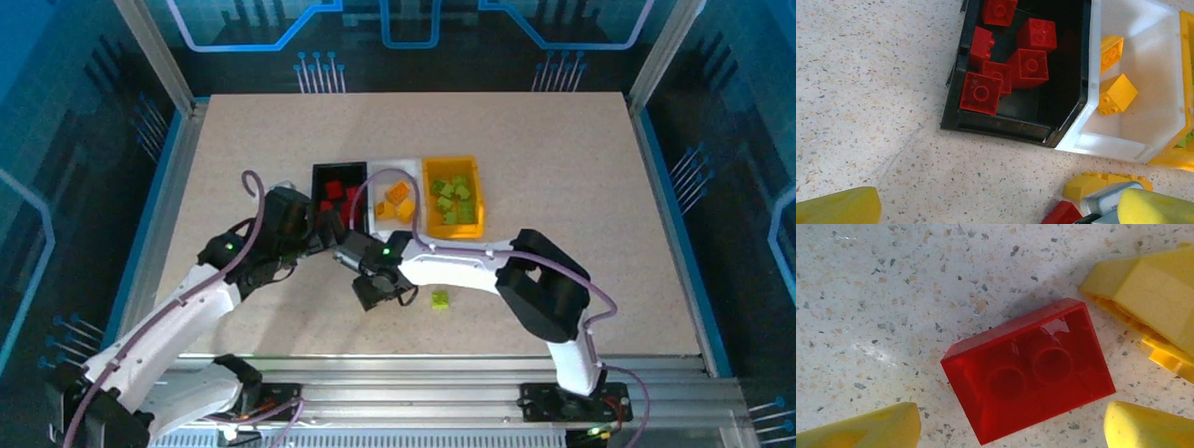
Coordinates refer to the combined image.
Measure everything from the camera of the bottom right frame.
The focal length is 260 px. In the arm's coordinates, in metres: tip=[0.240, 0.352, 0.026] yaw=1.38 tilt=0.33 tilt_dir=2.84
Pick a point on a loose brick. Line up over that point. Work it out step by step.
Loose brick: pixel (1026, 370)
Where the gripper would land: (1011, 415)
Offset right in the image ≈ 0.006 m
Offset up in the image ≈ 0.016 m
Image right, in the arm's axes = (cos(yaw), sin(yaw)) = (cos(1.38), sin(1.38)) = (0.190, 0.982)
Image up, in the arm's axes = (-sin(yaw), cos(yaw)) = (-0.982, 0.190)
Move = offset right · image right + offset up · image up = 0.006 · (0.190, 0.982) + 0.016 · (-0.982, 0.190) = (-0.015, 0.009) m
New position = tip + move = (0.240, 0.352) + (-0.015, 0.009) = (0.225, 0.361) m
Length of the move = √((-0.015)² + 0.009²) = 0.017 m
Lined up already (within 0.02 m)? 0.017 < 0.02, so yes
